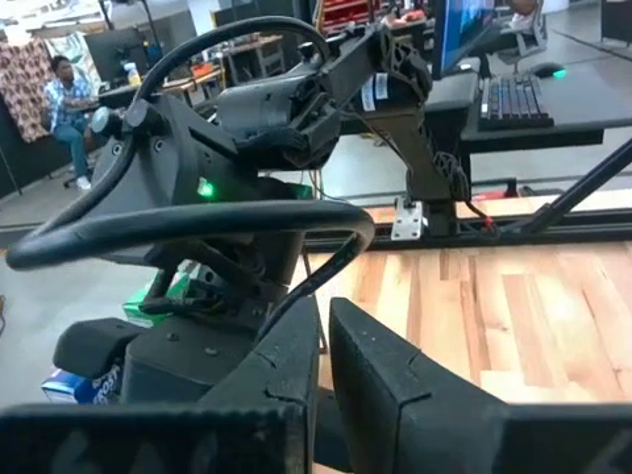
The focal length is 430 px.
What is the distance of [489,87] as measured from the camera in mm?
1271

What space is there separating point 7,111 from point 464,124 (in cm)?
547.0

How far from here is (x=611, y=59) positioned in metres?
4.679

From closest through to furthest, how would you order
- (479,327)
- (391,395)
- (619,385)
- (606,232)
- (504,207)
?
(391,395) < (619,385) < (479,327) < (606,232) < (504,207)

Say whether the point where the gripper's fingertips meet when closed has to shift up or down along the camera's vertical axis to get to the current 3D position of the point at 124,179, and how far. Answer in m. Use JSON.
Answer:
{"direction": "up", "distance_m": 0.045}

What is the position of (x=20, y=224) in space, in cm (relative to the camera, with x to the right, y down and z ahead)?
(-283.9, -12.2, 386.7)

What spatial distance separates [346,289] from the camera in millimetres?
695

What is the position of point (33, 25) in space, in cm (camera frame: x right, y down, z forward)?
(-335.3, -251.3, 479.7)

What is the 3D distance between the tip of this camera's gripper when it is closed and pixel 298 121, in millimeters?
154

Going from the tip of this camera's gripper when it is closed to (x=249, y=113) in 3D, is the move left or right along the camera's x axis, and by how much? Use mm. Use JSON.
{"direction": "left", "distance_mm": 43}

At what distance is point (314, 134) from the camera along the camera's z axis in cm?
23.9

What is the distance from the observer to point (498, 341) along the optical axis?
21.26 inches

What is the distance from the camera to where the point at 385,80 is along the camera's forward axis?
45.2cm

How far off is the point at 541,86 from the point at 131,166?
4.605 feet

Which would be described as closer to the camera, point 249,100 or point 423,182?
point 249,100

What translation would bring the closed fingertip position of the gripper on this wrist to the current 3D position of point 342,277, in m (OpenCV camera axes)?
(0.042, 0.048, 0.618)

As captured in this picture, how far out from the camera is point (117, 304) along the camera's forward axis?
2406 millimetres

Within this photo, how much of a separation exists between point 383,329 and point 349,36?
1.187 feet

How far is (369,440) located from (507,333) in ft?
1.771

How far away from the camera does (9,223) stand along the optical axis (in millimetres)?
3967

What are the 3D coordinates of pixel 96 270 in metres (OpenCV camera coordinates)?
(-1.514, 0.231, 2.827)

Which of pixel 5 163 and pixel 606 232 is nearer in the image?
pixel 606 232

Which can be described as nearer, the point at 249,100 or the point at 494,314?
the point at 249,100

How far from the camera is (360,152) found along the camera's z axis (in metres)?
3.962

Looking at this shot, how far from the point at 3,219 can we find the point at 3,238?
67.0cm

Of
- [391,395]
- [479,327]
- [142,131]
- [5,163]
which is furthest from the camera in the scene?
[5,163]

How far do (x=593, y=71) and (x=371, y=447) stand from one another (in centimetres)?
160.2
